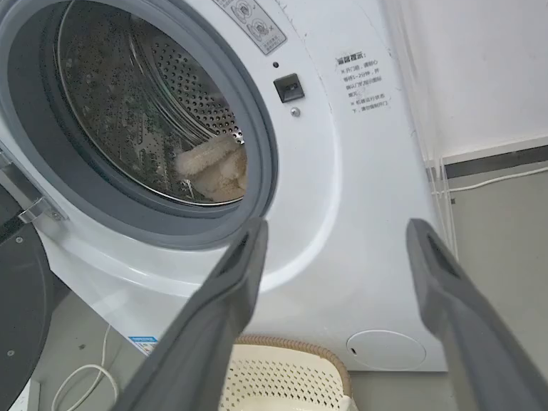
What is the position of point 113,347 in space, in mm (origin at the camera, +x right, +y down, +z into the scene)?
(-402, 358, 937)

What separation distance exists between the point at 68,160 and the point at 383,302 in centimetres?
45.3

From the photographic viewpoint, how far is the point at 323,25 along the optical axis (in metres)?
0.250

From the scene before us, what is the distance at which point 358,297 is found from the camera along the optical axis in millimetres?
423

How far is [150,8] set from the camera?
302 millimetres

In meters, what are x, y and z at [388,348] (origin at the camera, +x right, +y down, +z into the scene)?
(0.160, 0.203, 0.477)

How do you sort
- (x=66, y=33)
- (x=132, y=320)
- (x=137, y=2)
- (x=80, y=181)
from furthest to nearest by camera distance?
(x=132, y=320)
(x=80, y=181)
(x=66, y=33)
(x=137, y=2)

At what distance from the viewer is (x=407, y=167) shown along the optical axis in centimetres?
29.4

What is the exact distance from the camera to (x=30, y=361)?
521 mm

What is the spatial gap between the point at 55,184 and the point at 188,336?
0.507 m

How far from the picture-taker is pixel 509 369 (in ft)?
0.191

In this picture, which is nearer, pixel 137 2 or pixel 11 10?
pixel 137 2

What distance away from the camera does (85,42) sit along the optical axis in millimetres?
502

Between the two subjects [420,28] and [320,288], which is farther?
[420,28]

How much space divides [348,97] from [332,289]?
9.62 inches

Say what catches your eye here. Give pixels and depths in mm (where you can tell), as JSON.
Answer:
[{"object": "plush laundry", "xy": [215, 167], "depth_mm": 602}, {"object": "white cable", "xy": [78, 385]}]

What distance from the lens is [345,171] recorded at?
31.8 cm

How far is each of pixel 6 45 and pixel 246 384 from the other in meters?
0.561
